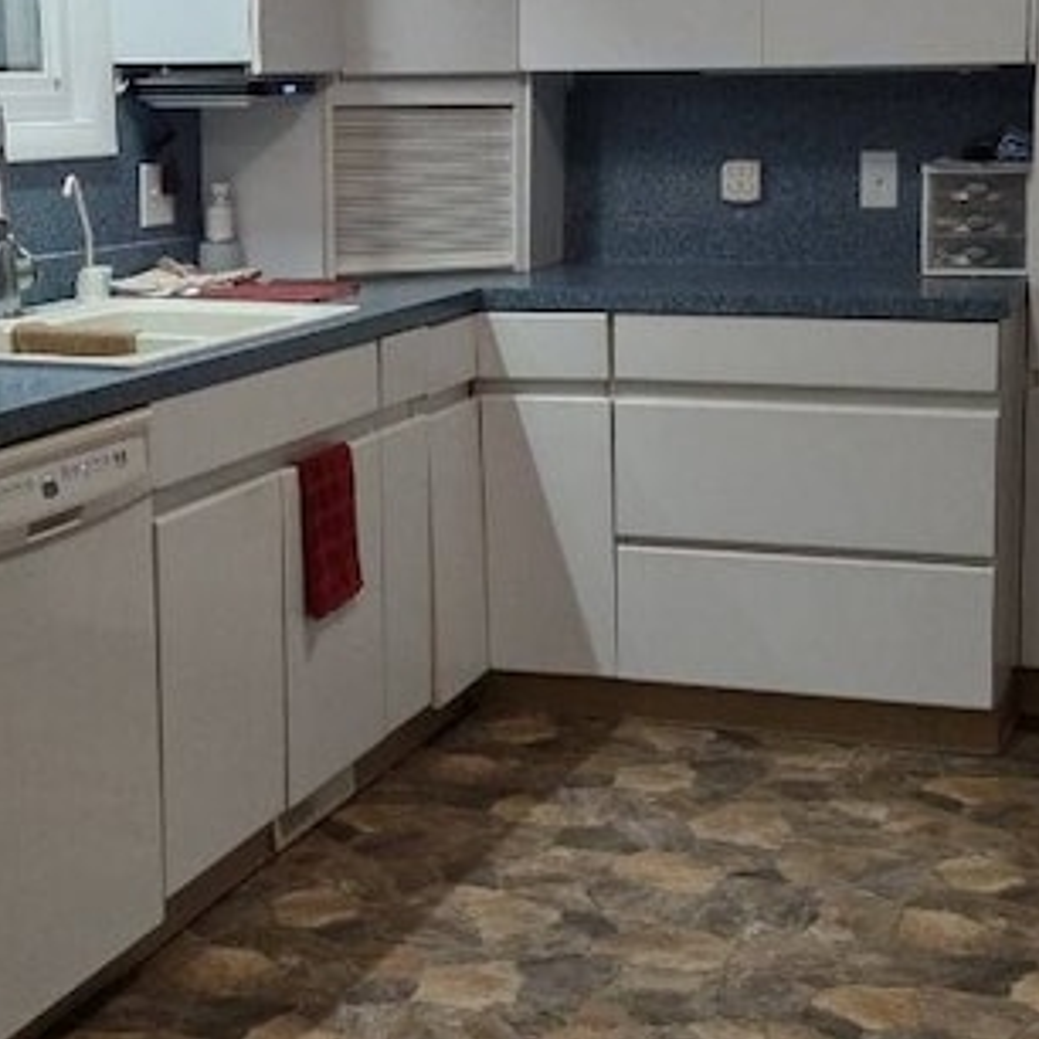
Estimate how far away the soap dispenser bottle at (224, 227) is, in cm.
427.7
